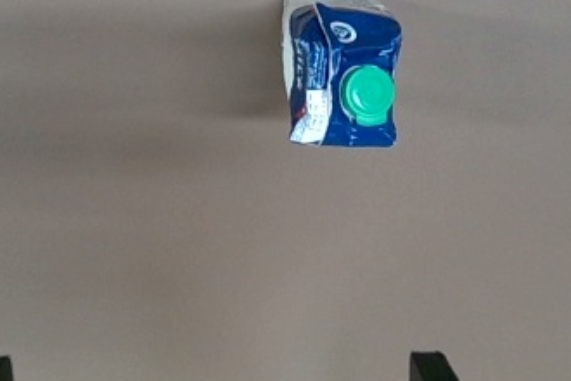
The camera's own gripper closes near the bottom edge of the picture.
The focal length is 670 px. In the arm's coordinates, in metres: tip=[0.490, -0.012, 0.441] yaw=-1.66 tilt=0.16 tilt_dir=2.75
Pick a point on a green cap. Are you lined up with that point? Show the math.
Green cap: pixel (365, 83)
Going straight down, the gripper lands at: (263, 51)
Error right in the image ≈ 0.067 m
Error up in the image ≈ 0.014 m, after correcting for the viewing angle (in raw pixels, the point is below the landing spot)
Image right, in the arm's axes = (cos(yaw), sin(yaw)) = (cos(-1.66), sin(-1.66)) = (-0.089, -0.996)
Image up, in the arm's axes = (-sin(yaw), cos(yaw)) = (0.996, -0.089)
Move = error right × image right + error up × image up = 0.067 × (-0.089, -0.996) + 0.014 × (0.996, -0.089) = (0.008, -0.068) m
Target = tip + move = (0.490, -0.012) + (0.008, -0.068) = (0.498, -0.080) m
Length of the move = √(0.008² + (-0.068)²) = 0.068 m
Lined up (within 0.02 m)? 0.068 ≥ 0.02, so no
